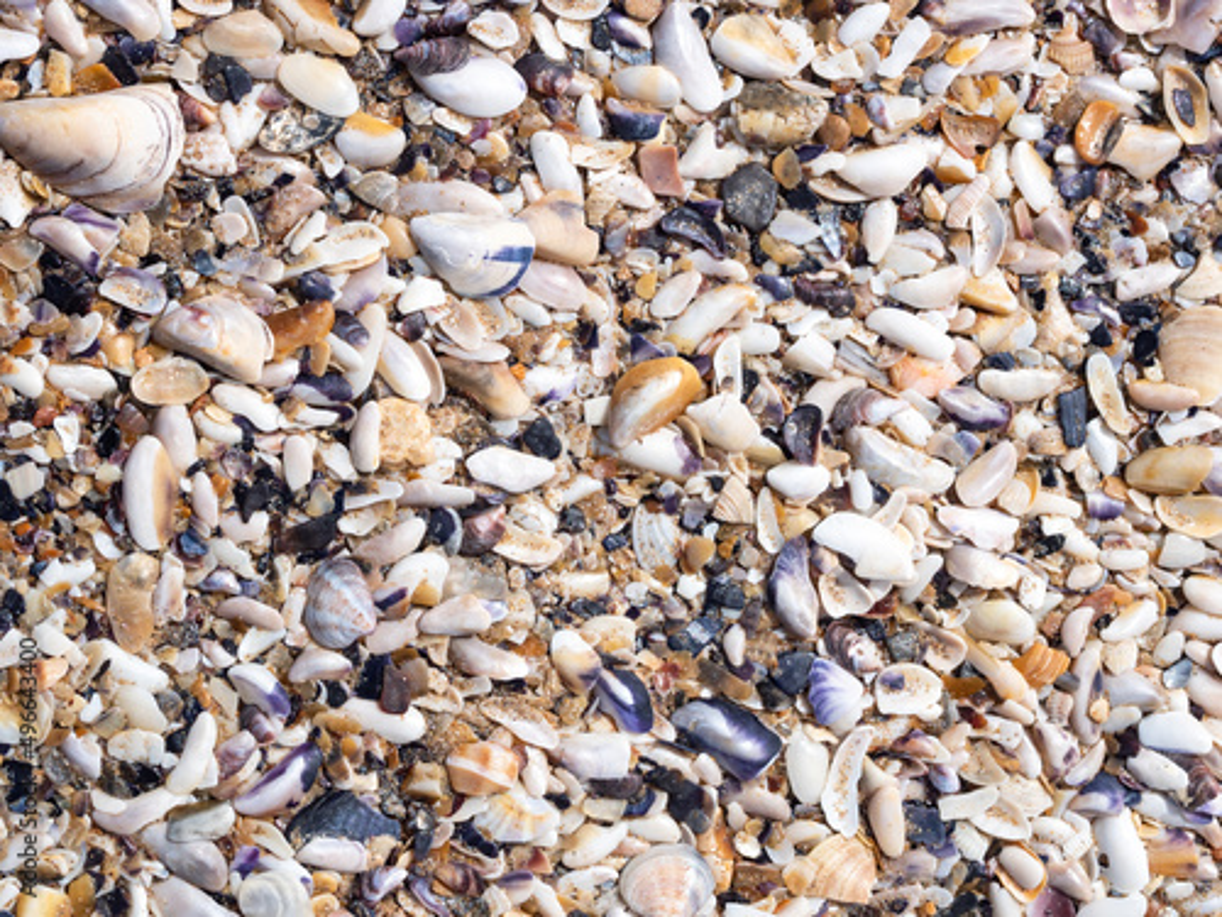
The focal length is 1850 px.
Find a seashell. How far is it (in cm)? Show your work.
Location: (475, 250)
Edge pixels: (411, 233), (529, 265)
Apparent size = √((529 − 411)² + (265 − 233)²) = 122 px
True size ≈ 3.1 cm
Depth = focal length × true size / apparent size = 1850 × 3.1 / 122 = 47.0 cm
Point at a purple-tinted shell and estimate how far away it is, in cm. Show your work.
Location: (729, 737)
Edge pixels: (678, 710), (775, 759)
Apparent size = √((775 − 678)² + (759 − 710)²) = 109 px
True size ≈ 2.9 cm
Depth = focal length × true size / apparent size = 1850 × 2.9 / 109 = 49.2 cm
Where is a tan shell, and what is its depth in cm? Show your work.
Location: (130, 600)
Edge pixels: (128, 651), (133, 556)
Apparent size = √((133 − 128)² + (651 − 556)²) = 95 px
True size ≈ 2.4 cm
Depth = focal length × true size / apparent size = 1850 × 2.4 / 95 = 46.7 cm
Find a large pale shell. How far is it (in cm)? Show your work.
Location: (218, 336)
Edge pixels: (162, 319), (270, 353)
Apparent size = √((270 − 162)² + (353 − 319)²) = 113 px
True size ≈ 2.8 cm
Depth = focal length × true size / apparent size = 1850 × 2.8 / 113 = 45.8 cm
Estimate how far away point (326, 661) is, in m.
0.474
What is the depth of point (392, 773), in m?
0.486
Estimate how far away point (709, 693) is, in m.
0.502
